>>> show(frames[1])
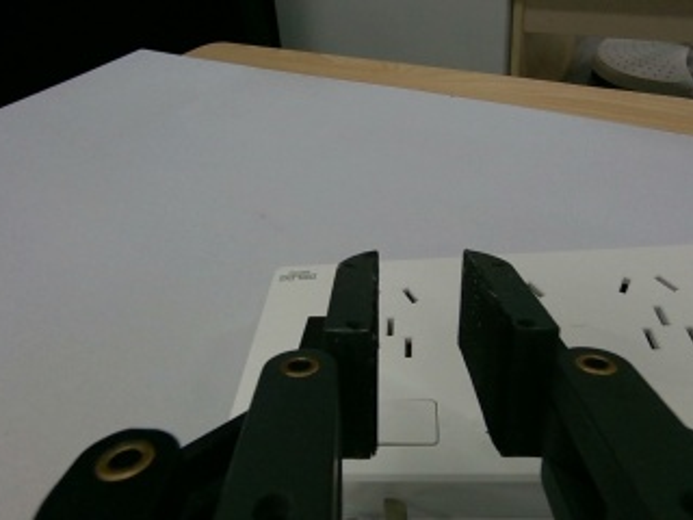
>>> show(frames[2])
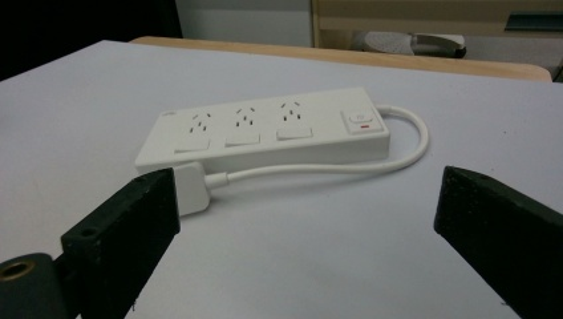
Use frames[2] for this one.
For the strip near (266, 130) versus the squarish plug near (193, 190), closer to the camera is the squarish plug.
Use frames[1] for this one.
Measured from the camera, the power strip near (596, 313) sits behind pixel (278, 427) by 0.085 m.
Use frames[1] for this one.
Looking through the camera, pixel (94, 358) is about 0.207 m away.
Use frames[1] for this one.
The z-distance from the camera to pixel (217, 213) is 0.277 m.
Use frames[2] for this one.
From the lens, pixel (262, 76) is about 0.397 m away.
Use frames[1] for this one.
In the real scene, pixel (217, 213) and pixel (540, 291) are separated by 0.188 m, point to point.
